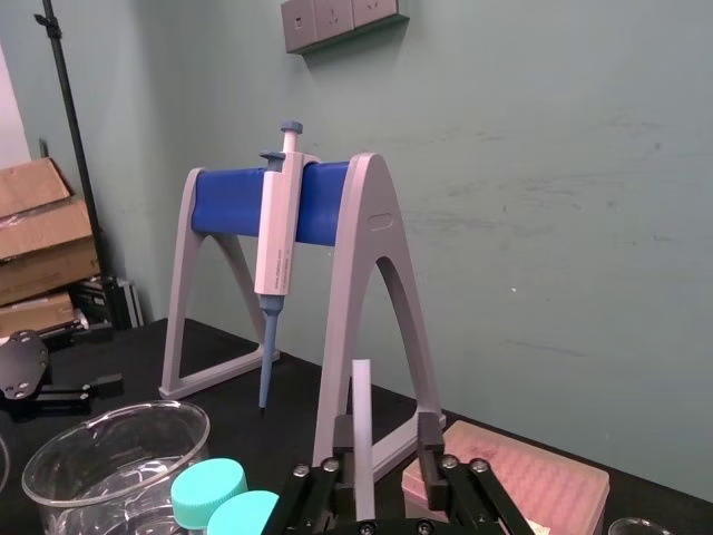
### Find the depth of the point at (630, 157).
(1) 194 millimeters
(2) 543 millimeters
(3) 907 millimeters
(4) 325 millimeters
2

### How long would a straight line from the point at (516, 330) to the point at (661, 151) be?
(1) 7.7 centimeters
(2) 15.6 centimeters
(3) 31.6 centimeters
3

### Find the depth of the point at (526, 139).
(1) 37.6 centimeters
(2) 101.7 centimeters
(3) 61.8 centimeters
3

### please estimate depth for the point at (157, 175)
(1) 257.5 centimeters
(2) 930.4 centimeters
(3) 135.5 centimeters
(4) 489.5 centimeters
3

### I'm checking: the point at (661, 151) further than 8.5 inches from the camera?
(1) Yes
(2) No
1

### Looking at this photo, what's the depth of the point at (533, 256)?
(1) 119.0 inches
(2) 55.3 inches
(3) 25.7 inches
3

